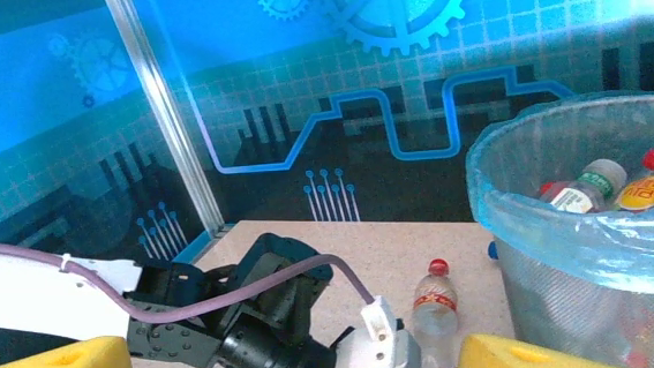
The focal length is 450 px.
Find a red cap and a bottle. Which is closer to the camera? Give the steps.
Red cap: at (437, 268), depth ≈ 72.8 cm
Bottle: at (435, 300), depth ≈ 63.3 cm
Compare the depths: 63.3 < 72.8
Answer: bottle
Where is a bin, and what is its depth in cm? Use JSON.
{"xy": [578, 271], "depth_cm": 36.8}
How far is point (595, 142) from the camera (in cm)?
53.2
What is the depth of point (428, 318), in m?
0.624
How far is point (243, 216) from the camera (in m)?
1.199
